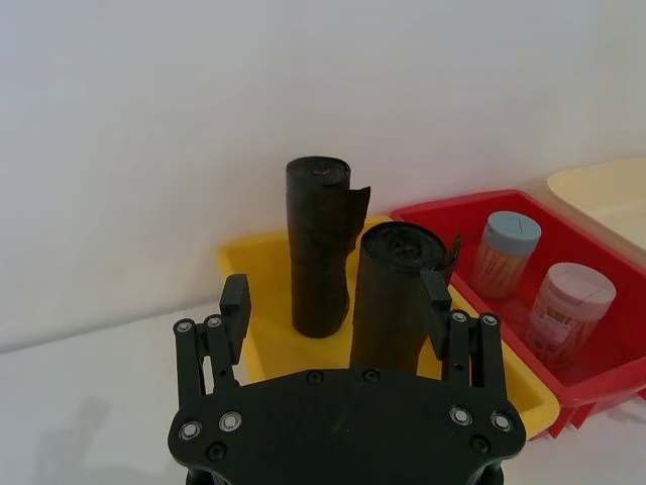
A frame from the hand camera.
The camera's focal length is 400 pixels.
How much extra distance from the camera does the point at x=645, y=183 have compared with the point at x=556, y=362?
A) 22 inches
B) 9 inches
C) 14 inches
=> B
Along the viewing direction, how far away is the garbage bag @ x=397, y=293?
A) 8 inches
B) 16 inches
=> A
Guess how far the point at x=63, y=32 is from the lens.
A) 17 inches
B) 10 inches
=> B
the depth at the point at x=91, y=162?
A) 6 inches
B) 12 inches
C) 3 inches
=> B
Would you say the point at x=632, y=310 or the point at x=60, y=183 is farther from the camera?
A) the point at x=632, y=310
B) the point at x=60, y=183
=> A
Any idea how far the garbage bag @ x=397, y=293 is from the point at x=422, y=96?
A) 10 inches
B) 16 inches
=> A
Estimate depth: the point at x=422, y=96.
A) 15 inches
B) 8 inches
=> A
